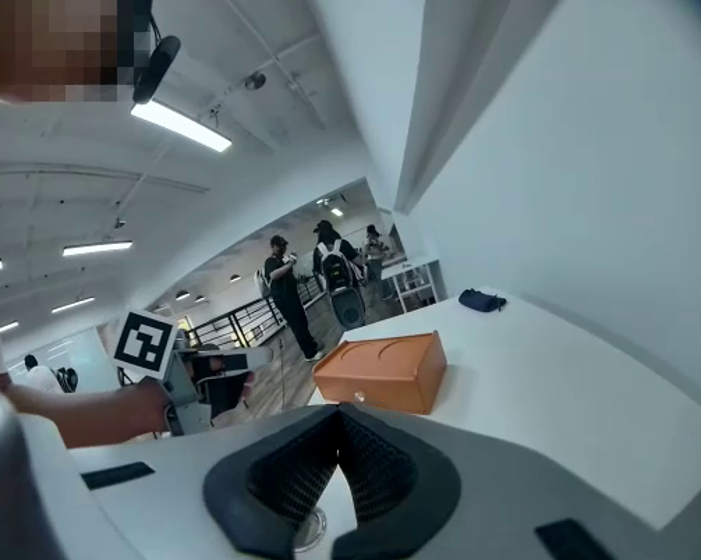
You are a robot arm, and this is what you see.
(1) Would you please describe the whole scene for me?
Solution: A gripper points toward a white table that holds an orange-brown box and a small dark item near the wall. Several people are standing in the room beyond, near a dark railing, and an arm with a black-and-white square marker on its device is visible on the left. The room has white walls and long bright ceiling lights.
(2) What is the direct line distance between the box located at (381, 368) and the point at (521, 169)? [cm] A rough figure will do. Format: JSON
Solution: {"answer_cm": 65}
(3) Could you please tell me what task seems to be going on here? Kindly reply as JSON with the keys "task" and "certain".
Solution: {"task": "a gripper is facing a container on a table, possibly to open or handle it", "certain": false}
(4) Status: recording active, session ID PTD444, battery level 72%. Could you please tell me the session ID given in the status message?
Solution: The session ID is PTD444.
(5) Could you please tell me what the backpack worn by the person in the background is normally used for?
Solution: A backpack is normally used for carrying belongings on one's back.
